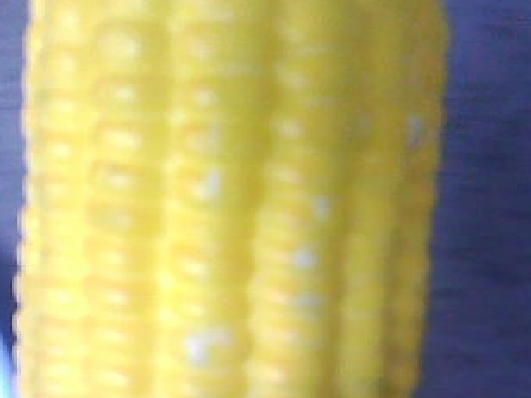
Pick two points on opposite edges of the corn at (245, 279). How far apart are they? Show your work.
Actual size: about 4.2 cm
Opposite edges: (20, 270), (425, 287)
Size in pixels = sqrt((425 - 20)^2 + (287 - 270)^2) = 405 px
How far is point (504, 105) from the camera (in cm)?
20.8
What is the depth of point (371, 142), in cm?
8.2
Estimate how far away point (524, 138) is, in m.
0.207
